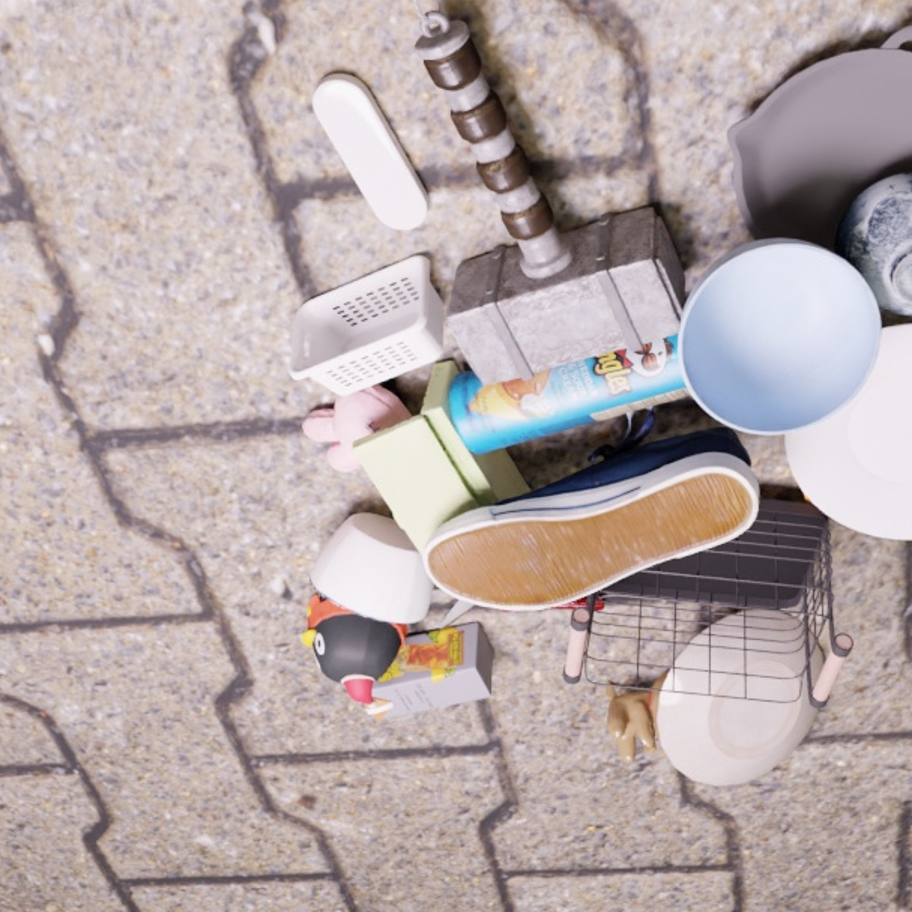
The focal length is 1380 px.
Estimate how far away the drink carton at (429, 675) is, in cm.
139.6
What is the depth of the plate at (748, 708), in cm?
135.7
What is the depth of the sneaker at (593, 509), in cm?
116.8
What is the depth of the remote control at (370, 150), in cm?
104.0
